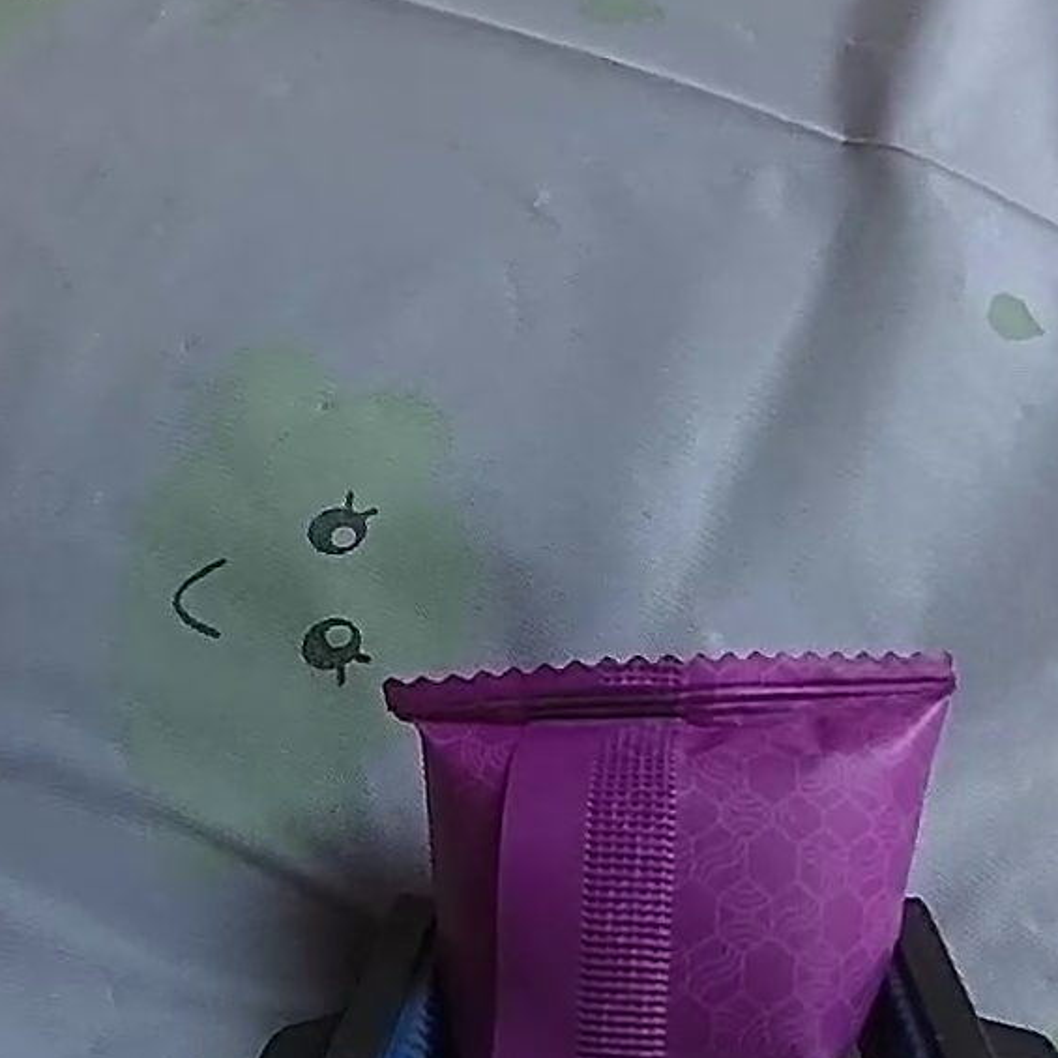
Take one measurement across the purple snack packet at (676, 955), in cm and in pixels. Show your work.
Actual size: about 4.1 cm
Edges: (436, 951), (887, 959)
Size in the image = sqrt((887 - 436)^2 + (959 - 951)^2) = 451 px
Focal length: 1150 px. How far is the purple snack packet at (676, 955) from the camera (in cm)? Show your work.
Distance from the camera = focal length * actual size / size in the image = 1150 * 4.1 / 451 = 10.5 cm
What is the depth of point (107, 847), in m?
0.120
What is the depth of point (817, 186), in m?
0.153
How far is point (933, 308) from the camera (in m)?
0.147
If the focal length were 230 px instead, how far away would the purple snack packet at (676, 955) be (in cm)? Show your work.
Distance from the camera = focal length * actual size / size in the image = 230 * 4.1 / 451 = 2.1 cm
